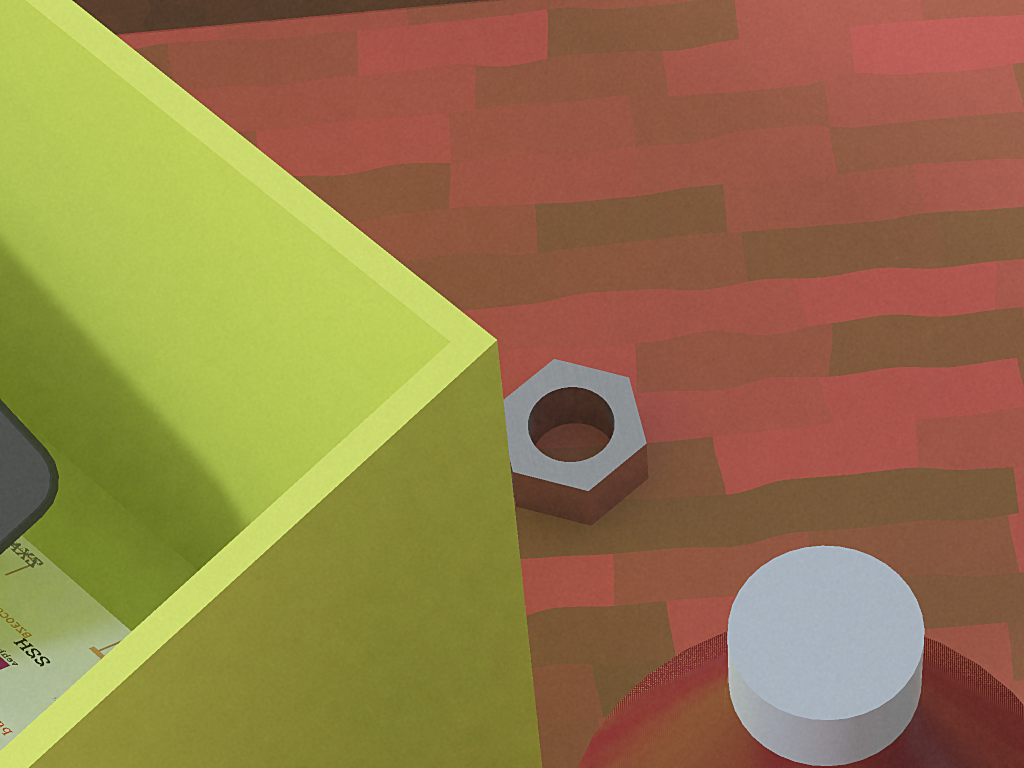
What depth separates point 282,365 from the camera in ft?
2.91

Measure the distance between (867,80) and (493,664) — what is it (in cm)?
25.4

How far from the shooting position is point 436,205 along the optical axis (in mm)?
1087

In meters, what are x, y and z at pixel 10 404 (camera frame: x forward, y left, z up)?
(1.057, 0.120, -0.005)

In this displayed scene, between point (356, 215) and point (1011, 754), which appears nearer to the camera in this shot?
point (1011, 754)

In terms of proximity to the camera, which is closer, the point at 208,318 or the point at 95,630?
the point at 208,318

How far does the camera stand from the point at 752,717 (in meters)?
0.68

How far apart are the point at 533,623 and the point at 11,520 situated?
0.16m

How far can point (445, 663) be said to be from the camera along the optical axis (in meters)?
0.88

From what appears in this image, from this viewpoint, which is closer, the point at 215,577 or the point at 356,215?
the point at 215,577

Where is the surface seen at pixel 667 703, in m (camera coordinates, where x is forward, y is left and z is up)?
(0.721, -0.025, -0.052)

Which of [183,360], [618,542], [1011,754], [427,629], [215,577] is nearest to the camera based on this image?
[1011,754]

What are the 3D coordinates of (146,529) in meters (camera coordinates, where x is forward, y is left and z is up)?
(1.041, 0.086, -0.034)

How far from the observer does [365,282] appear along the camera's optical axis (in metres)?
0.82

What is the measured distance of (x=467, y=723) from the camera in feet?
3.00

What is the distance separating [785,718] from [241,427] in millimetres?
289

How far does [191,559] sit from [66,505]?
36 mm

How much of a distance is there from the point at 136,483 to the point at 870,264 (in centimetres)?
18.9

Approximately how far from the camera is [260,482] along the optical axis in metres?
0.95

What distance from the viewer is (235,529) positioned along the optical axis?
0.99 meters

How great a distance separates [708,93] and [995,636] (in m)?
0.17

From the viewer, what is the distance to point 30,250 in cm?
96.1

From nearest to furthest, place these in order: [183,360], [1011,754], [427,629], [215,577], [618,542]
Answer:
[1011,754] → [215,577] → [427,629] → [183,360] → [618,542]
